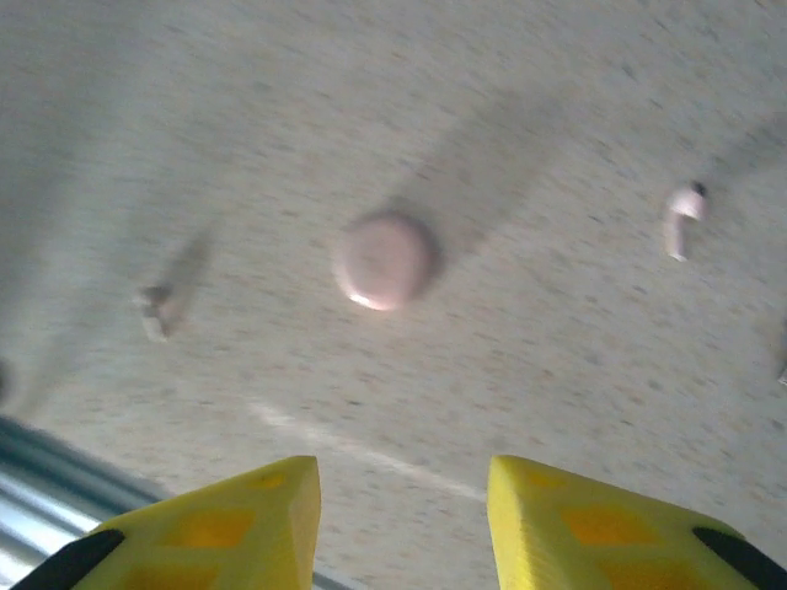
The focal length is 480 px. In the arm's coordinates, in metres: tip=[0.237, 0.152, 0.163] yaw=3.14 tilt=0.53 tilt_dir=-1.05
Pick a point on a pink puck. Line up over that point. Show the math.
Pink puck: pixel (384, 264)
Spot straight below the gripper: (487, 365)
Offset right in the picture ≈ -0.046 m
Offset up in the picture ≈ 0.051 m
Picture right, in the arm's axes = (cos(yaw), sin(yaw)) = (cos(3.14), sin(3.14)) = (-1.000, 0.002)
Picture up, in the arm's axes = (-sin(yaw), cos(yaw)) = (-0.002, -1.000)
Move = offset right · picture right + offset up · picture up = -0.046 · (-1.000, 0.002) + 0.051 · (-0.002, -1.000) = (0.046, -0.051) m
Goal = tip + move = (0.237, 0.152) + (0.046, -0.051) = (0.283, 0.101) m
Length of the move = √(0.046² + (-0.051)²) = 0.069 m
Lined up already (within 0.02 m)? 0.069 ≥ 0.02, so no
